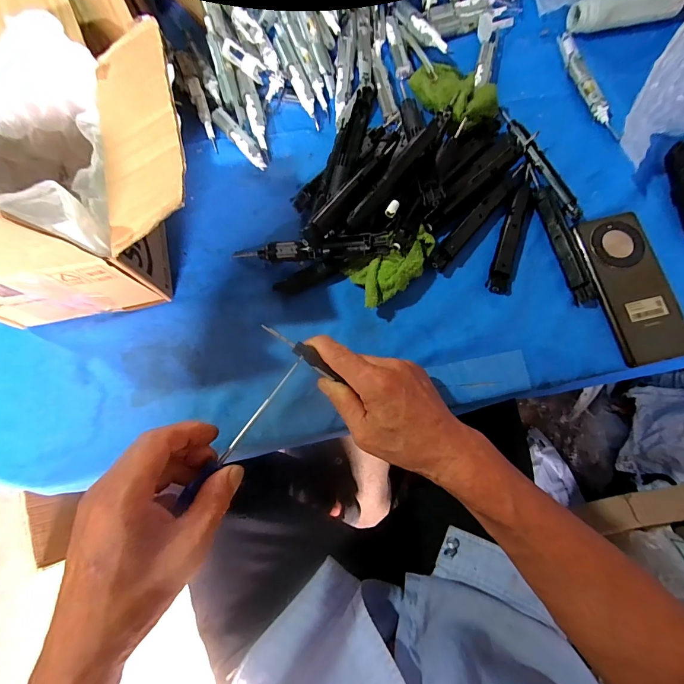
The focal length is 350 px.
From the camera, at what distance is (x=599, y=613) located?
0.23m

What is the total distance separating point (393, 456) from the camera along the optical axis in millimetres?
279

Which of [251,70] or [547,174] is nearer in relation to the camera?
[547,174]

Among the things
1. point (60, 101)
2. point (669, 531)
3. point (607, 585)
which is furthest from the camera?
point (669, 531)

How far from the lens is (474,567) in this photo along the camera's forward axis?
0.40 meters

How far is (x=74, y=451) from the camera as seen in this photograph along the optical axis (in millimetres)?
357

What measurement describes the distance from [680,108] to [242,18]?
50.4cm

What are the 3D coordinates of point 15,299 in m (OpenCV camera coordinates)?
(-0.284, -0.036, 0.331)

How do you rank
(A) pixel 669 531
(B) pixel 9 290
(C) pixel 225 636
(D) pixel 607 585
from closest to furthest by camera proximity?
(D) pixel 607 585, (B) pixel 9 290, (C) pixel 225 636, (A) pixel 669 531

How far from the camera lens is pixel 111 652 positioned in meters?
0.20

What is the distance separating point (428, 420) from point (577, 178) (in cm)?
34.9

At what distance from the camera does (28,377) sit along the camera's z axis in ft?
1.23

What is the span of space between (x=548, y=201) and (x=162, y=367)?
0.45 metres

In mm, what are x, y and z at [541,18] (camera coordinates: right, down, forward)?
(262, -419, 460)

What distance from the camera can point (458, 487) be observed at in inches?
10.41

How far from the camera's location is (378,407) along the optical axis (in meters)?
0.28

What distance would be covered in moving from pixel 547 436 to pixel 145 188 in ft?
3.31

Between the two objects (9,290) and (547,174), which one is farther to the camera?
(547,174)

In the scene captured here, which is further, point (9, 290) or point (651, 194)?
point (651, 194)

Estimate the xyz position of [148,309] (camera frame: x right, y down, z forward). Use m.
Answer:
(-0.202, -0.033, 0.389)

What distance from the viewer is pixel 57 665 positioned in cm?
19.2

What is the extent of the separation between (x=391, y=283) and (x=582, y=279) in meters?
0.20

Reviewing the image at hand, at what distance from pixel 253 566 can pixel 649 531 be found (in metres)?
0.77
